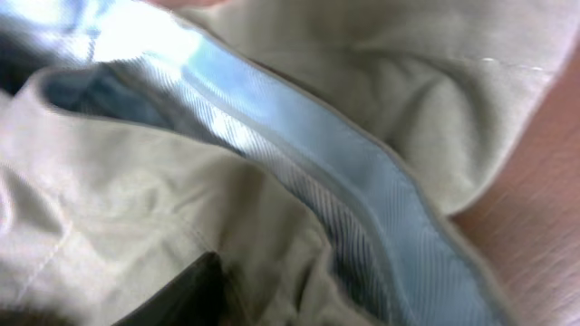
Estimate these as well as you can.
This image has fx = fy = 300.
Quick one: depth of point (x=321, y=81)? Tell me briefly.
In camera coordinates, point (x=321, y=81) has a depth of 10.5 centimeters.
How far does the camera sit from point (x=189, y=90)? Tell me briefly.
In this image, the depth of point (x=189, y=90) is roughly 12.4 centimeters.
I need to know which of point (x=321, y=22) and point (x=418, y=119) is farther from the camera. Tell me briefly.
For point (x=321, y=22) versus point (x=418, y=119), the deeper object is point (x=321, y=22).
What is the distance between the camera and point (x=222, y=80)? Tell me briefly.
In camera coordinates, point (x=222, y=80) has a depth of 11.7 centimeters.
the camera and point (x=377, y=46) less than 5 centimeters apart? Answer yes or no.
No
